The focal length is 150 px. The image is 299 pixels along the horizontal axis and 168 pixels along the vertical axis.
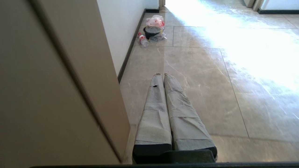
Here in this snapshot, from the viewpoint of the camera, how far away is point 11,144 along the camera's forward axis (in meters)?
0.152

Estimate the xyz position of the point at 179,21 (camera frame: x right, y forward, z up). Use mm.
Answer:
(344, 1746, 753)

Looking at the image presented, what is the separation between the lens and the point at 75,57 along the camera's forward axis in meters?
0.289

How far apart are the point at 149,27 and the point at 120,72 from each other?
638 millimetres

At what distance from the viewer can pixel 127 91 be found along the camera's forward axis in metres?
1.011

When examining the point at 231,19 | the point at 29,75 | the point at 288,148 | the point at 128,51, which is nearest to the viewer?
the point at 29,75

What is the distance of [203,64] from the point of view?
118.5 centimetres

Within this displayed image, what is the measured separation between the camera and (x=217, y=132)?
78.7cm

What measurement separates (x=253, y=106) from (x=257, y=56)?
55.9cm

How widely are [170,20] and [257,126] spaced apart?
140.1 cm

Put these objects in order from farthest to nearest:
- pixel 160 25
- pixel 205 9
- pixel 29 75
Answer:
pixel 205 9 → pixel 160 25 → pixel 29 75

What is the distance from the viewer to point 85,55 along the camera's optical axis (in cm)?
31.7

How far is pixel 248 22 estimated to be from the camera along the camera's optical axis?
1652mm

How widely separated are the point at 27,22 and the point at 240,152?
0.876m

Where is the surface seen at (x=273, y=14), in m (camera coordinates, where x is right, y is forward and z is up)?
(1.438, 1.762, 0.832)

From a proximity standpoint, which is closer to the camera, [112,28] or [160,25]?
[112,28]

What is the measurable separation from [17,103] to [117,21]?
36.68 inches

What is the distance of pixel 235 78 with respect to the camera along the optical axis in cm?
106.1

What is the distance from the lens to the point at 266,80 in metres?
1.039

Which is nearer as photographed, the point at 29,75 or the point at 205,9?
the point at 29,75

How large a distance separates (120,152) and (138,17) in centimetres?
139.6

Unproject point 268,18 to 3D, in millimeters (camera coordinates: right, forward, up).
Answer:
(1341, 1707, 767)

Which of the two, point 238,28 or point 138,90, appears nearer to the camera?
point 138,90
